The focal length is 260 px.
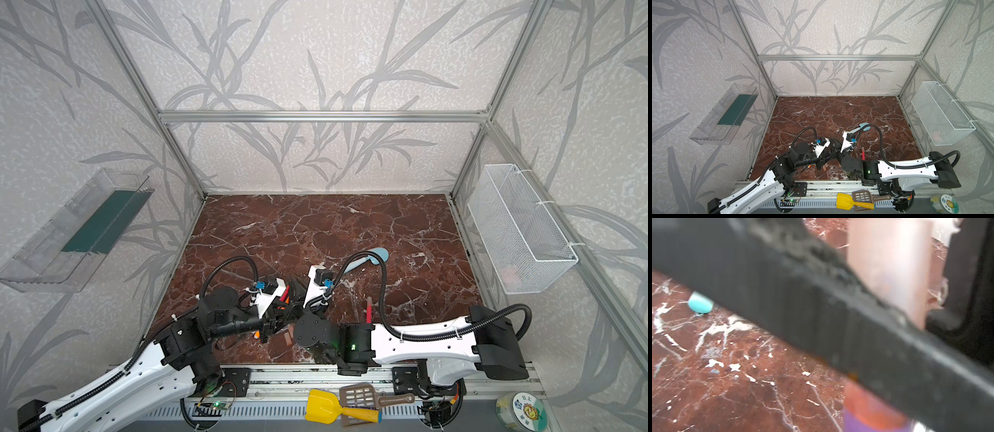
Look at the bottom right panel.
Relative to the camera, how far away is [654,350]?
1.074 feet

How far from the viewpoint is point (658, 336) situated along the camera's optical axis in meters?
0.337

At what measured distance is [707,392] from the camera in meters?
0.311

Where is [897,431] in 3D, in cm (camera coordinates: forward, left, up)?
(5.5, -1.6, -2.1)

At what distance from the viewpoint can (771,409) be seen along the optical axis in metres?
0.311

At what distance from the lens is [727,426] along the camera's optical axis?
295 millimetres

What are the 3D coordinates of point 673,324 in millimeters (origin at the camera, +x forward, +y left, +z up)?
(349, 172, 2)

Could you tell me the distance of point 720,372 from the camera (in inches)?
12.80

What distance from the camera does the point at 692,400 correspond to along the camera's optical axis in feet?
0.998

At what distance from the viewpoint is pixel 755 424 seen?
300mm

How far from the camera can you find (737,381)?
1.059 feet

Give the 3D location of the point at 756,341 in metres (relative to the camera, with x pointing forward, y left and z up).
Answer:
(0.355, 0.080, -0.019)
